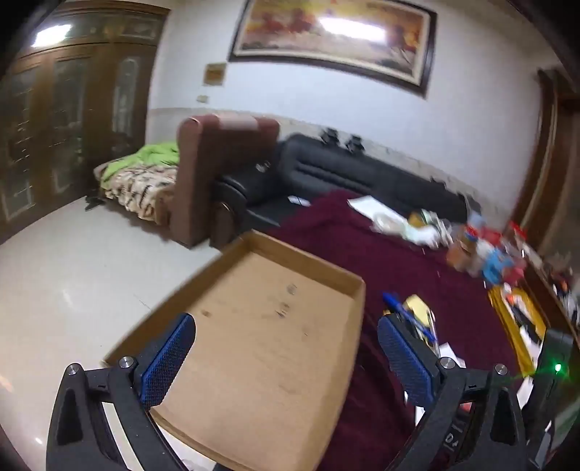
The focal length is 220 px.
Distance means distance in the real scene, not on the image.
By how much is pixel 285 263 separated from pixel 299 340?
140 millimetres

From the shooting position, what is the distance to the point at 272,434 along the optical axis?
15.6cm

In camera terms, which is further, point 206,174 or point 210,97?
point 210,97

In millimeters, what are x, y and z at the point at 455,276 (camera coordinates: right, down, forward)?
(489, 79, 507)

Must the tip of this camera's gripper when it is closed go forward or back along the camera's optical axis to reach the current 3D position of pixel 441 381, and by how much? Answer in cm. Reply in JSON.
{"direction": "back", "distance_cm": 7.5}

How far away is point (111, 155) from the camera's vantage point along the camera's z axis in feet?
6.635

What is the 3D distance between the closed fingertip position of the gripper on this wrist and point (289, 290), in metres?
0.200

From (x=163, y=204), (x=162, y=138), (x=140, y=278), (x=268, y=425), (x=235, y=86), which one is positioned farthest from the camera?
(x=162, y=138)

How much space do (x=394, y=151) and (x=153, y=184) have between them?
1.912 m

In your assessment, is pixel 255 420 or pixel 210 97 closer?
pixel 255 420

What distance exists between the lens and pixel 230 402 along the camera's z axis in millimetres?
175

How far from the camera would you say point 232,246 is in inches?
12.85

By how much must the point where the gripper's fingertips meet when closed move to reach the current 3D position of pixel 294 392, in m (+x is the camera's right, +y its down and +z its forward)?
(0.008, 0.115, 0.068)

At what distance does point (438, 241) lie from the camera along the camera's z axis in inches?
24.09

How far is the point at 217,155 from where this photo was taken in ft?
4.198

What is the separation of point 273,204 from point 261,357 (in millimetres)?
1335

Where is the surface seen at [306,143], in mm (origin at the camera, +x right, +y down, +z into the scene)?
(156, -844, 1627)

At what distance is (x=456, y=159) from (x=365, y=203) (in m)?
1.375

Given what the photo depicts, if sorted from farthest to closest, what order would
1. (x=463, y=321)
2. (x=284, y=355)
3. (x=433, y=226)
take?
(x=433, y=226), (x=463, y=321), (x=284, y=355)

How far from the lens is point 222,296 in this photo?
28.9 centimetres

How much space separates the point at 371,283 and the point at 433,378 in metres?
0.369

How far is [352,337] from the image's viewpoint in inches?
9.93

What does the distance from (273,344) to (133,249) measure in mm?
1573

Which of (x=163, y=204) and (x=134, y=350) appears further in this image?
(x=163, y=204)

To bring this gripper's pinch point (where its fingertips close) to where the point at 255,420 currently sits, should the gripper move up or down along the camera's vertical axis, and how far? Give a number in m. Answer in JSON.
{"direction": "down", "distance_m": 0.128}

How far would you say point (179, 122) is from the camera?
7.098ft

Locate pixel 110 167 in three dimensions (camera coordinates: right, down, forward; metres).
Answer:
(-1.677, -0.779, 1.520)
